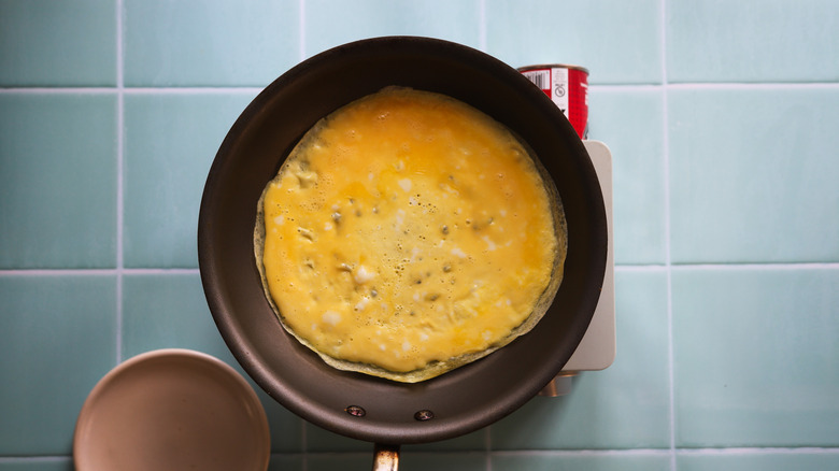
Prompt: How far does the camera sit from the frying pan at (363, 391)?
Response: 21.2 inches.

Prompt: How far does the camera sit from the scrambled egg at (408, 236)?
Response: 21.1 inches.

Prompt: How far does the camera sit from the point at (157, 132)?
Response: 24.1 inches.

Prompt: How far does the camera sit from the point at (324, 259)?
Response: 21.1 inches.

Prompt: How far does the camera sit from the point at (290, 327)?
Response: 21.2 inches.

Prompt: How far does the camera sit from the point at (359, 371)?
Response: 21.1 inches.

